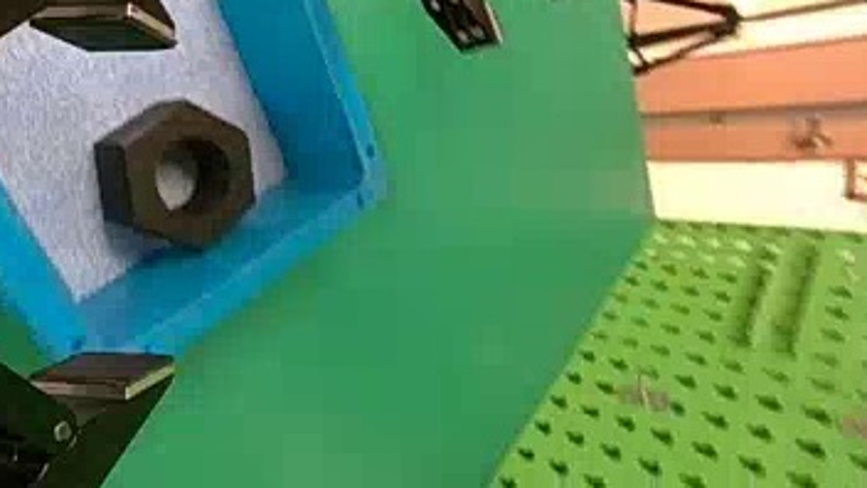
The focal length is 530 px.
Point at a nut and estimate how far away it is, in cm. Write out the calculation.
Location: (173, 126)
Edges: (153, 235), (196, 106)
Size in pixels = √((196 - 153)² + (235 - 106)²) = 136 px
Actual size ≈ 8.5 cm
Depth = focal length × actual size / size in pixels = 530 × 8.5 / 136 = 33.1 cm
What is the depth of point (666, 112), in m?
1.830
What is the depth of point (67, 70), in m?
0.325
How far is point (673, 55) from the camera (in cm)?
127.1
